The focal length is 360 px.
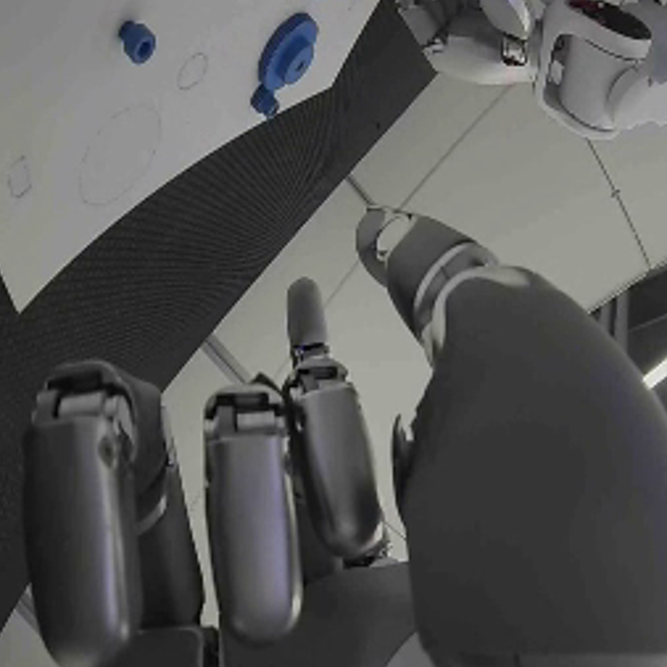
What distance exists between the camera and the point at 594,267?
1233 mm

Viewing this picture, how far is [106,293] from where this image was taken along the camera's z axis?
1.039 ft

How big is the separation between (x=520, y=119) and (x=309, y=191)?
980 millimetres

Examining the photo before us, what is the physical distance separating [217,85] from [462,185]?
4.342 feet

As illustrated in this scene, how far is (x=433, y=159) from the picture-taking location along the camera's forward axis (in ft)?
4.559

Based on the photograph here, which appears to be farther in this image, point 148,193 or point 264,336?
point 264,336

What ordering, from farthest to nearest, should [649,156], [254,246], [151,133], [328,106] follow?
[649,156] > [254,246] > [328,106] > [151,133]

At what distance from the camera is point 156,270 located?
0.390 meters

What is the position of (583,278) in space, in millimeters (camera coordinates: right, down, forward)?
(1046, -204, 1261)

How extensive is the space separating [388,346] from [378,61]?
33.49 inches

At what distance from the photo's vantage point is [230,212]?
48.2 cm

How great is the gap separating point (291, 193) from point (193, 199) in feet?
1.192

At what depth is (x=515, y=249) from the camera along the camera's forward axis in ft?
4.400

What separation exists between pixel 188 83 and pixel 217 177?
16.5 centimetres

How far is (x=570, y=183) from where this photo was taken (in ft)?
3.892

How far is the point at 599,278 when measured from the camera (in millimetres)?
1236

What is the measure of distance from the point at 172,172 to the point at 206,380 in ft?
3.292

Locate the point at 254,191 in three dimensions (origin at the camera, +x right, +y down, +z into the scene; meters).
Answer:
(-0.118, -0.165, 0.508)

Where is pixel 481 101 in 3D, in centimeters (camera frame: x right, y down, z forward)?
(56.9, -77.1, 126.1)

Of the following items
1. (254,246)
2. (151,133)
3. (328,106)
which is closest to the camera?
(151,133)

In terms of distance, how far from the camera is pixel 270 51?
253 mm

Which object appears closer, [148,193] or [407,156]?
[148,193]
